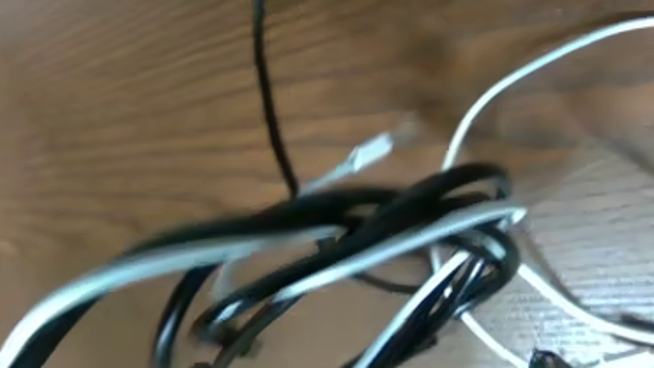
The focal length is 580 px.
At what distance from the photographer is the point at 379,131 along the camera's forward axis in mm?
252

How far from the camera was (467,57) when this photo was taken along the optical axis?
221mm

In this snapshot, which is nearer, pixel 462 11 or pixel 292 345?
pixel 462 11

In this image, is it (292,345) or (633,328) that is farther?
(292,345)

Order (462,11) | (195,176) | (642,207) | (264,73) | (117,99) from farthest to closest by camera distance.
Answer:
(117,99), (195,176), (264,73), (462,11), (642,207)

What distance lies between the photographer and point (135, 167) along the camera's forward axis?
366mm

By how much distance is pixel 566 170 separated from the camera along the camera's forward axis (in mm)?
206

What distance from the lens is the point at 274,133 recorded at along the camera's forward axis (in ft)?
0.948

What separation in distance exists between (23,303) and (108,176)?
199mm

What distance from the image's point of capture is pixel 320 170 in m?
0.276

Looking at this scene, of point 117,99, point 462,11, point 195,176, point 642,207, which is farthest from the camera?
point 117,99

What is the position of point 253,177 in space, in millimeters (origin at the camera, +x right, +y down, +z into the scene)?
(-38, -3, 304)

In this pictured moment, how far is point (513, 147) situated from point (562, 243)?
1.60 inches

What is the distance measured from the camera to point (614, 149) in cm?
19.5

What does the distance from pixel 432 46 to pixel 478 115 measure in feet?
0.110

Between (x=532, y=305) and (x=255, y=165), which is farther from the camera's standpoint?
(x=255, y=165)

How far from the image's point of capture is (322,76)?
265 millimetres

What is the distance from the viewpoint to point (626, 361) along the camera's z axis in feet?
0.668

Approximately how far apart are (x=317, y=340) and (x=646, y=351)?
0.519ft

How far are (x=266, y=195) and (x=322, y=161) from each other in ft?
0.144

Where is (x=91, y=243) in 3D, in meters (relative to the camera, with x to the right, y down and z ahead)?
(-0.167, 0.043, 0.416)

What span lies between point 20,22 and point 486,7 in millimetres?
342

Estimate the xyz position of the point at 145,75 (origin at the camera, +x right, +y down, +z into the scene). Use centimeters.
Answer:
(-10.5, -6.3, 34.3)
